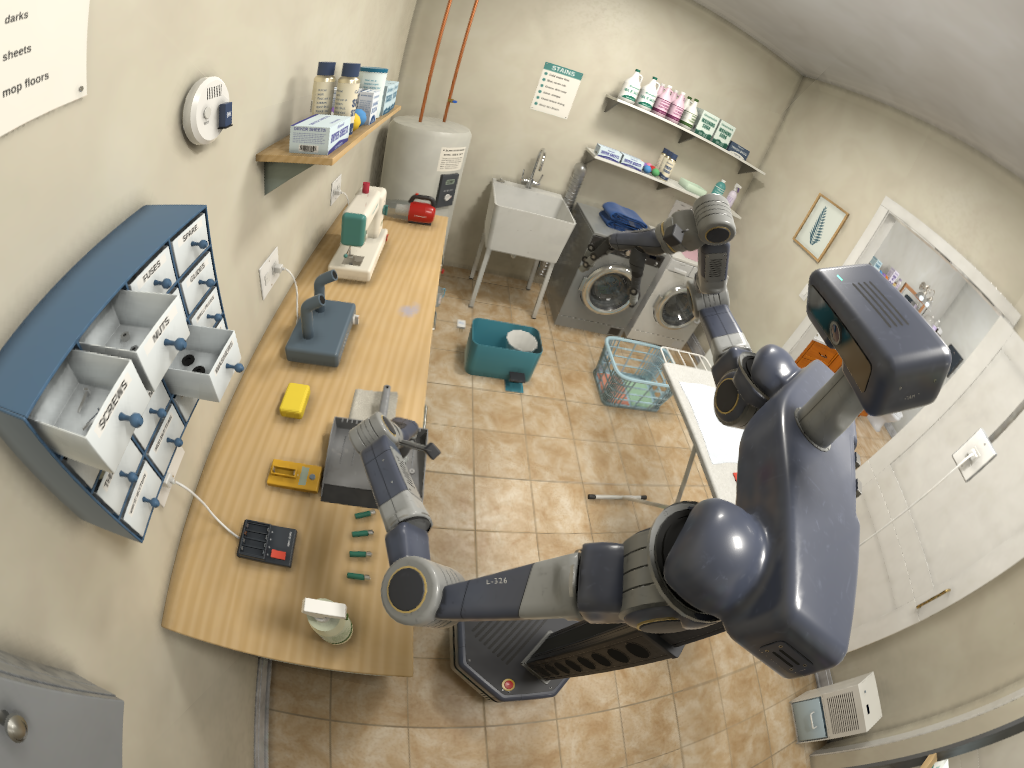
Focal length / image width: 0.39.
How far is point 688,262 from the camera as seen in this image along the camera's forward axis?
2732mm

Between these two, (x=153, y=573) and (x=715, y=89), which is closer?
(x=153, y=573)

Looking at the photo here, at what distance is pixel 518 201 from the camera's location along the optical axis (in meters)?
2.795

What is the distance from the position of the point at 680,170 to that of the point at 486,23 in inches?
73.91

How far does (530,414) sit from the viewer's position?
7.868 feet

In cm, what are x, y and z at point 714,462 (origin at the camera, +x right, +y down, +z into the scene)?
(71.7, 27.8, 127.0)

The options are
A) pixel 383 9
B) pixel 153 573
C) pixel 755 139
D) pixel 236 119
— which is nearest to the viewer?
pixel 153 573

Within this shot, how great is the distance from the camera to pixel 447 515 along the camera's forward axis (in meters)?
1.808

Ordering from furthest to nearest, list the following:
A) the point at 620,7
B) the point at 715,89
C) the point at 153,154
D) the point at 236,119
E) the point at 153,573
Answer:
the point at 715,89 > the point at 620,7 > the point at 236,119 > the point at 153,573 > the point at 153,154

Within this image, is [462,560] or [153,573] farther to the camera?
[462,560]

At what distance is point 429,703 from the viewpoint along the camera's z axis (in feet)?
3.907

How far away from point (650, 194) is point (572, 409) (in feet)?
6.291

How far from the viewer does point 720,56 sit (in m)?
1.979

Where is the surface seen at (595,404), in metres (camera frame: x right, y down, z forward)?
(0.557, 0.137, 2.618)

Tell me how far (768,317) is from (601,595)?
3.020 meters

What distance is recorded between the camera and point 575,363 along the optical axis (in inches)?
112.44

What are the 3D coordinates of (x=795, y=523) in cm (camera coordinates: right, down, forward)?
(25.6, 12.6, 28.1)

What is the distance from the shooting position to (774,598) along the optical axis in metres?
0.241

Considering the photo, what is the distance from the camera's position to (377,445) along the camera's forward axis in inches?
24.01

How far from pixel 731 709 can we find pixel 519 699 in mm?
1266

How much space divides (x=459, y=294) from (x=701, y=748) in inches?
132.09

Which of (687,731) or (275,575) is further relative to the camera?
(687,731)

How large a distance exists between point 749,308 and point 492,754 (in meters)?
3.360
